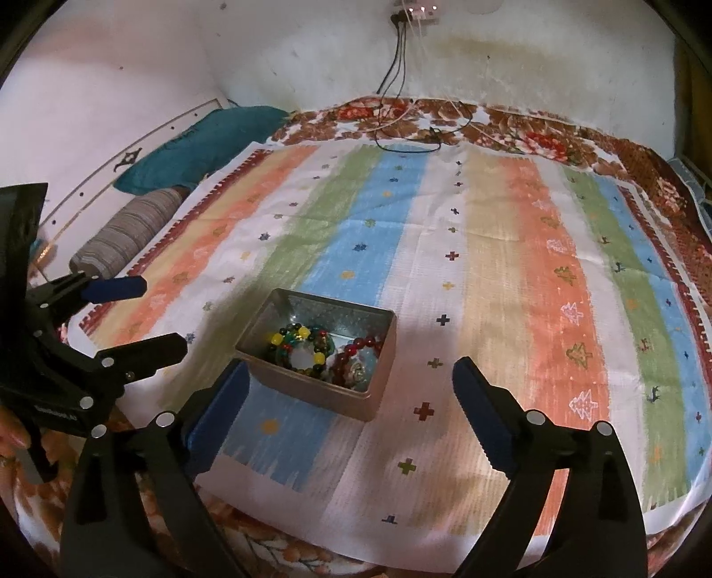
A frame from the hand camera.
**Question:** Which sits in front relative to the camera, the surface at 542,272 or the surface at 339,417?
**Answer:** The surface at 339,417 is nearer.

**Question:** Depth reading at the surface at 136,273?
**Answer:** Somewhere near 481 millimeters.

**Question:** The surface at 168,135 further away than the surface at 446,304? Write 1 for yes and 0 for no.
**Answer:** 1

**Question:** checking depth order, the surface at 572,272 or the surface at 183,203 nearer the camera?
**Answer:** The surface at 572,272, it seems.

